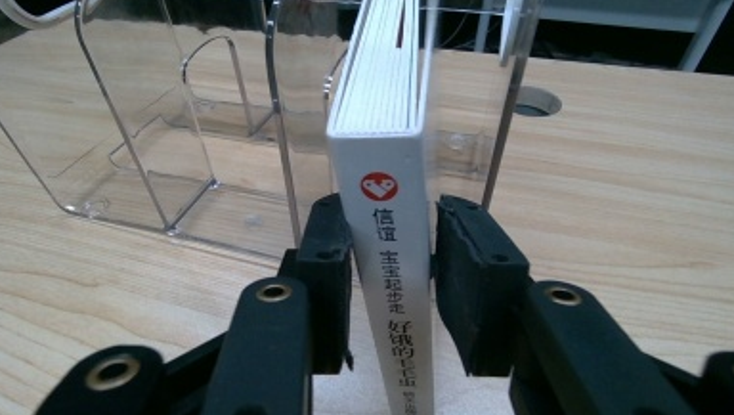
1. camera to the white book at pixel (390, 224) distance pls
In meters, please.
0.083 meters
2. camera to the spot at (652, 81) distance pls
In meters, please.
0.354 meters
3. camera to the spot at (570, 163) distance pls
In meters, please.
0.274 meters
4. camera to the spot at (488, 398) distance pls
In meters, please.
0.164 meters
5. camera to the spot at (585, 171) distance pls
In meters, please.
0.267 meters
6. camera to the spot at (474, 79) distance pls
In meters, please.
0.361 meters
